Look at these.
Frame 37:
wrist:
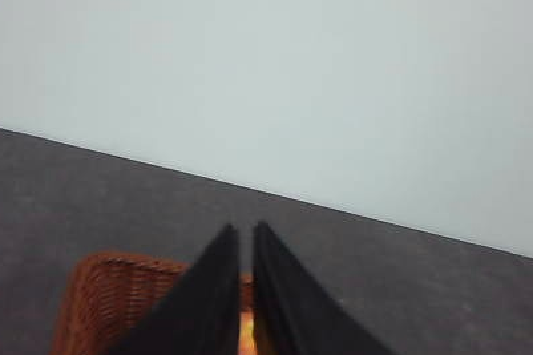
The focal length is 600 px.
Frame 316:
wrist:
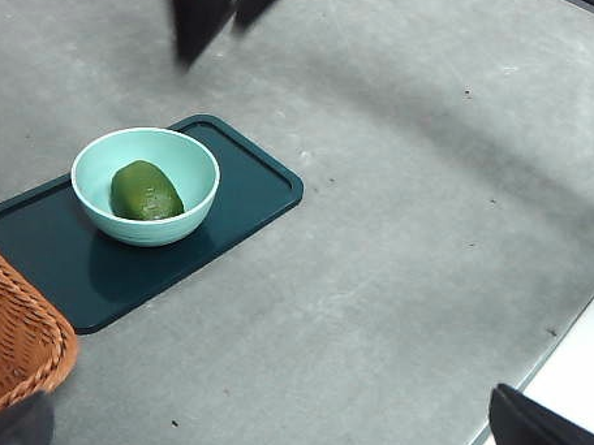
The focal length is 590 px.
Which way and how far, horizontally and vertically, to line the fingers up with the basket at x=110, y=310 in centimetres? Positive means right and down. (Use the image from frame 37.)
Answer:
[-11.0, +26.0]
